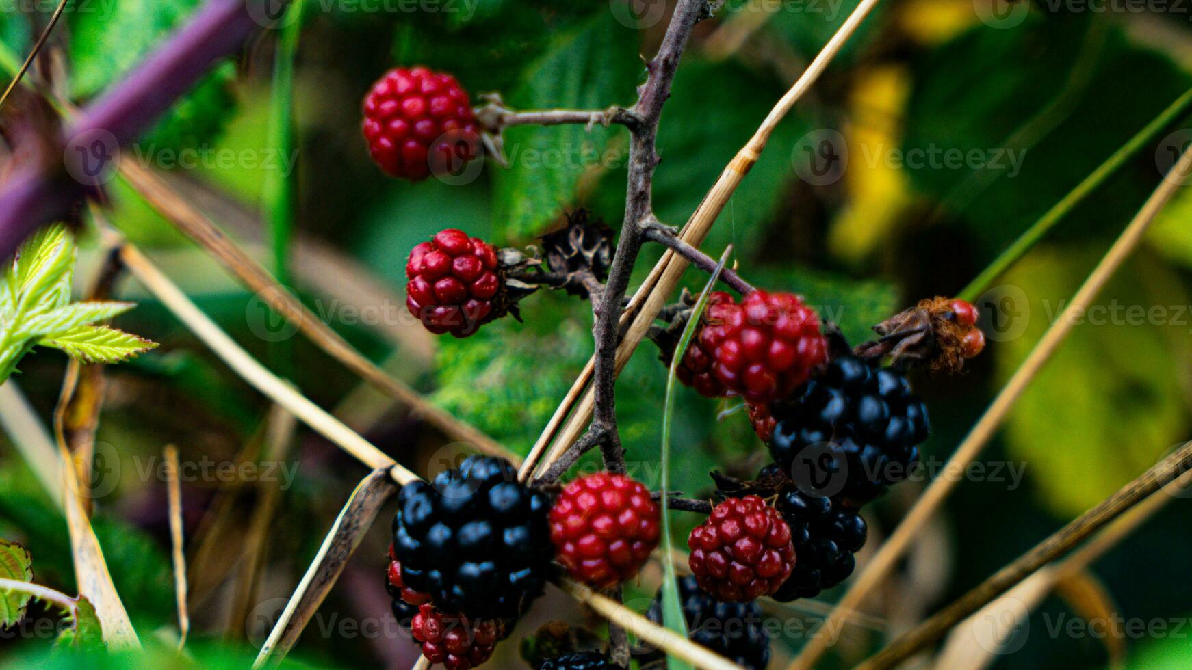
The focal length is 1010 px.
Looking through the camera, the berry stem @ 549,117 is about 119 millimeters away.
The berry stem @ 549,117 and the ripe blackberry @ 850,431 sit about 50 millimeters from each other.
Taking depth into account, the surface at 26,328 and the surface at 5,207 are 52 millimeters apart.
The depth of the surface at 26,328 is 136 millimeters.
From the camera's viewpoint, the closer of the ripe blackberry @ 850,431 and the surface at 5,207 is the ripe blackberry @ 850,431.
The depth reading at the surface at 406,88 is 148 millimeters.
